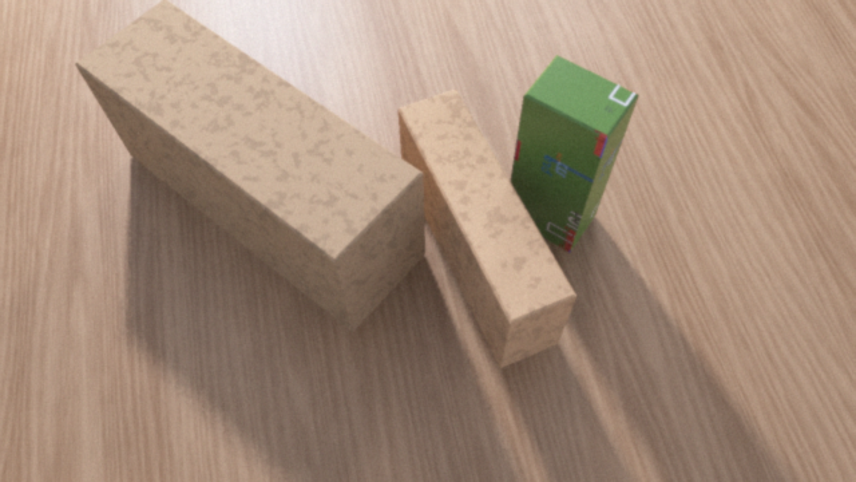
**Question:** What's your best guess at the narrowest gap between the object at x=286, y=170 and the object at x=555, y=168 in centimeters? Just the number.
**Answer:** 4

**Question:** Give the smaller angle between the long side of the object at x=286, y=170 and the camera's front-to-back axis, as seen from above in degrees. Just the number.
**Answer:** 50

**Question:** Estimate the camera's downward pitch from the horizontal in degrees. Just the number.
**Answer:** 61

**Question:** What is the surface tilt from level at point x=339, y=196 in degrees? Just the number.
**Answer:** 0

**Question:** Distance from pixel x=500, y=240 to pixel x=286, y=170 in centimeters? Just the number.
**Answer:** 7

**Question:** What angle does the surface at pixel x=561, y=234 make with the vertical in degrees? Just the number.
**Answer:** 0

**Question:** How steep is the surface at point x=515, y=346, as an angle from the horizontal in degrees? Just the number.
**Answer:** 90

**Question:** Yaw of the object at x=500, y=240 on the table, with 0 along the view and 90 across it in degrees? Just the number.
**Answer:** 22

